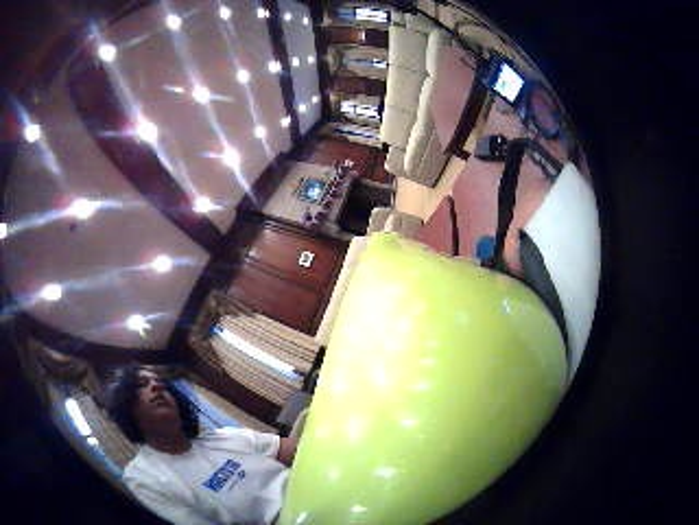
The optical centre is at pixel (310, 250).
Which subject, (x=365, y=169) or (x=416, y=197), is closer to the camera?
(x=416, y=197)

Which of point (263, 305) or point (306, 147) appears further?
point (306, 147)

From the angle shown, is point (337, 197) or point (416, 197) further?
point (337, 197)

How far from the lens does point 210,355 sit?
315.0 cm

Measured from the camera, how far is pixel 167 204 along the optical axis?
8.744 feet

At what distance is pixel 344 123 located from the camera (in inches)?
224.64

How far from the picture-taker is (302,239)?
4.13m

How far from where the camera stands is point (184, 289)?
3551 mm

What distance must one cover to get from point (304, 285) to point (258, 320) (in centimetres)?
126.3

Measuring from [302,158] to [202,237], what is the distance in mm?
3944

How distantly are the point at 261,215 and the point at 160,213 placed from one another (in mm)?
2528

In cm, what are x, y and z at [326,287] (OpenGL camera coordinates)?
(35.7, -78.2, -357.4)

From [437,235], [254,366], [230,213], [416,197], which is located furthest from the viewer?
[230,213]

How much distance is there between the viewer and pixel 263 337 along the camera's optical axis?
10.598 feet

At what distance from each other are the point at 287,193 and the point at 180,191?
2781 millimetres

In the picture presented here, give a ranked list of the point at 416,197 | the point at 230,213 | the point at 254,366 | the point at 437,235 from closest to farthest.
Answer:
the point at 437,235, the point at 416,197, the point at 254,366, the point at 230,213

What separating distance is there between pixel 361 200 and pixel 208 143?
385.4 cm

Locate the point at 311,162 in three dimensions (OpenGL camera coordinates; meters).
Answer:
(0.043, 2.834, -5.056)

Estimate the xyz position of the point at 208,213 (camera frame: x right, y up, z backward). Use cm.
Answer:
(-245.7, 92.2, -367.5)

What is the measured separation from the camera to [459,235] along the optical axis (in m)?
0.48

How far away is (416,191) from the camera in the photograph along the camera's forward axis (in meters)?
2.28

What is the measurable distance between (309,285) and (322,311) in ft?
2.08

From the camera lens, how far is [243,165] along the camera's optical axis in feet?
13.24
